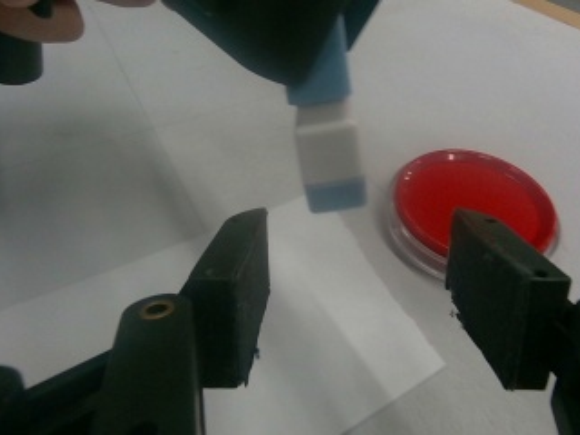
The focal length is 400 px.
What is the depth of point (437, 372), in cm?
14.6
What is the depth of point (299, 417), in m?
0.134
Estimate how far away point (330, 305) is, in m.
0.164
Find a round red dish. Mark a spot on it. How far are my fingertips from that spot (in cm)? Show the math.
Where the fingertips would meet: pixel (355, 240), depth ≈ 11.2 cm
Round red dish: pixel (454, 178), depth ≈ 20.0 cm
Forward = object depth - fingertip depth = 20.0 - 11.2 = 8.8 cm
Right of the fingertips ≈ 5.7 cm
Down from the fingertips ≈ -2.6 cm
Distance = sqrt(forward^2 + right^2 + down^2) = sqrt(8.8^2 + 5.7^2 + (-2.6)^2) = 10.8 cm
